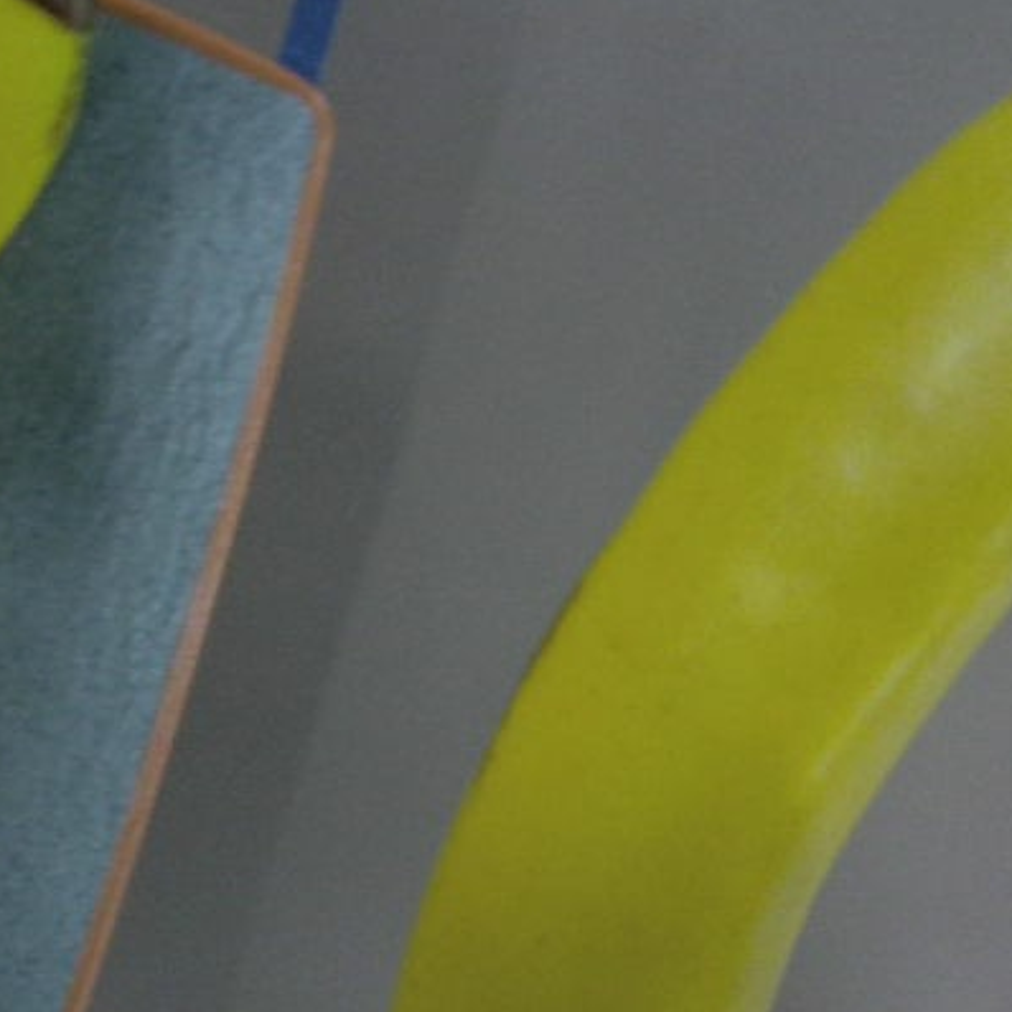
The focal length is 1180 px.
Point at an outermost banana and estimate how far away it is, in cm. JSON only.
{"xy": [995, 349], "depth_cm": 9.6}
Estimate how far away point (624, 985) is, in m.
0.10
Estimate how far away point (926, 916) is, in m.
0.42
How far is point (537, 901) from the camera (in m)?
0.10
